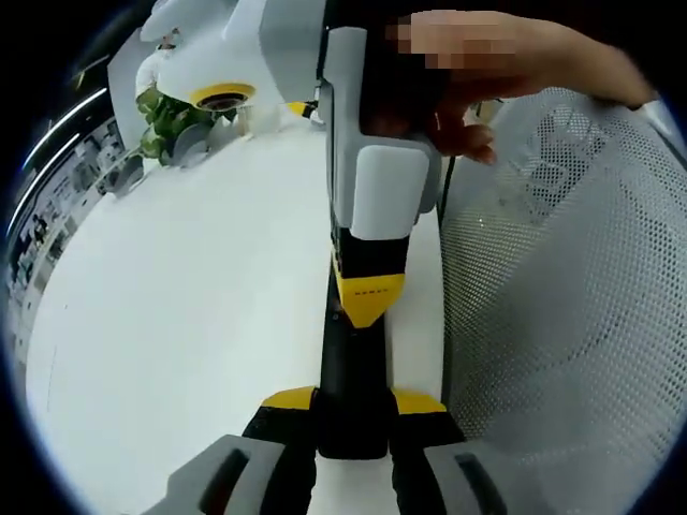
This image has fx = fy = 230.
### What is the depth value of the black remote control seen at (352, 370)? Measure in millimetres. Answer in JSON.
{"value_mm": 116}

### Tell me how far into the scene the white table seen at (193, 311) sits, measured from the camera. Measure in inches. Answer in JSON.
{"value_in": 6.0}

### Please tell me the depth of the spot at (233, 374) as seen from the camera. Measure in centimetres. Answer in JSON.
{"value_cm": 12.5}

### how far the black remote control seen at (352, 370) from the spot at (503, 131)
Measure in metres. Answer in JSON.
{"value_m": 0.226}

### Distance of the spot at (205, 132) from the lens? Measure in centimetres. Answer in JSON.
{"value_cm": 34.2}

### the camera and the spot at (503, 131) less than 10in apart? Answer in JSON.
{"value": true}

